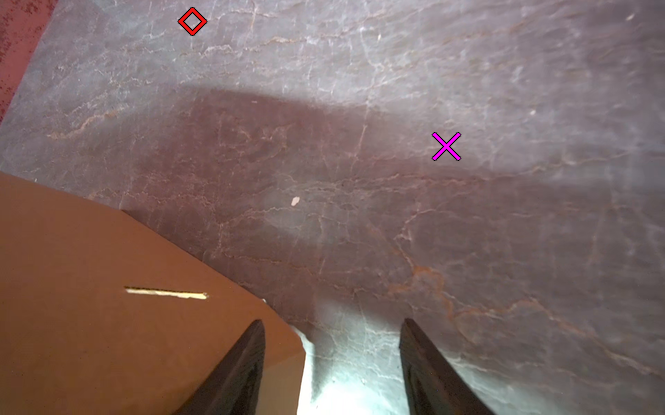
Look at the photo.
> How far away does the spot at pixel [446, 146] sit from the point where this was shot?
About 141 mm
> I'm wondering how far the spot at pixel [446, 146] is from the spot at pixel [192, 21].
About 310 mm
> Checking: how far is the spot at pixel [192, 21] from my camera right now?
About 270 mm
